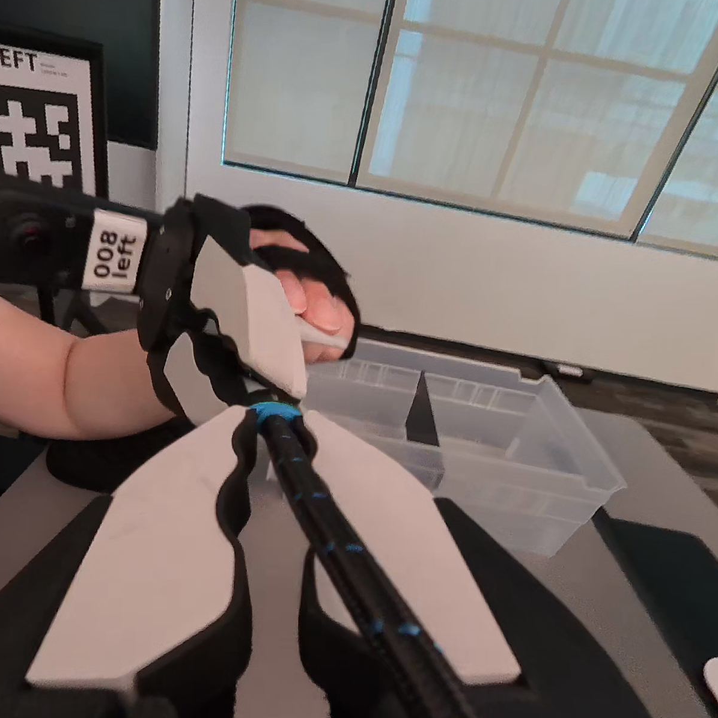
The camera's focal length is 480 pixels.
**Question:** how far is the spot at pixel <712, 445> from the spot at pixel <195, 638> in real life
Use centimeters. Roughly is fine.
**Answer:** 322 cm

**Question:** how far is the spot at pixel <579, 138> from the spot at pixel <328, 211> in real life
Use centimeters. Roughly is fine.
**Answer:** 128 cm

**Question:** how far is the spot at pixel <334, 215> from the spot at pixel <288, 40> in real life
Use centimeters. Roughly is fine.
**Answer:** 81 cm

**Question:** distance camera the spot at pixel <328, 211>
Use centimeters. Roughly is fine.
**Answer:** 284 cm

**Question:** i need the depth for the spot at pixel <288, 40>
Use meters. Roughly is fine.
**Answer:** 2.64 m

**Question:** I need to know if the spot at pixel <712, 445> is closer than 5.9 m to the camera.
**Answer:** yep

